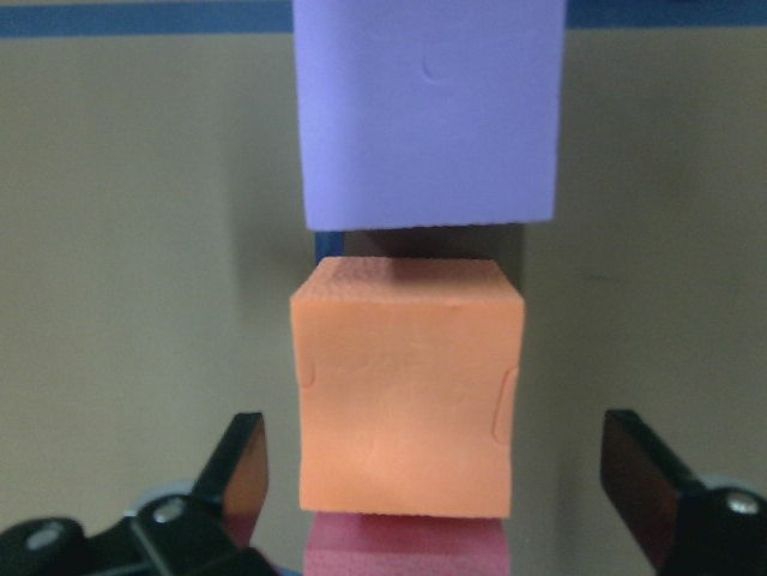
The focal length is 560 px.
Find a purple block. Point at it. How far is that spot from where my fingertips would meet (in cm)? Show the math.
Where the fingertips would meet: at (433, 422), depth ≈ 15.9 cm
Purple block: at (429, 96), depth ≈ 12.4 cm
Forward = object depth − fingertip depth = 12.4 − 15.9 = -3.5 cm
Right of the fingertips ≈ -0.3 cm
Down from the fingertips ≈ -8.1 cm
Distance = √(forward² + right² + down²) = √((-3.5)² + (-0.3)² + (-8.1)²) = 8.8 cm
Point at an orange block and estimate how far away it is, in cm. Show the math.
Position in the image: (409, 345)
Edge pixels: (298, 383), (514, 390)
Span in the image = √((514 − 298)² + (390 − 383)²) = 216 px
Actual span ≈ 5.5 cm
Depth = focal length × actual span / span in the image = 560 × 5.5 / 216 = 14.3 cm
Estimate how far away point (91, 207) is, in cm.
19.6
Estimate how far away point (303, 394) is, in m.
0.145
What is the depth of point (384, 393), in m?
0.144
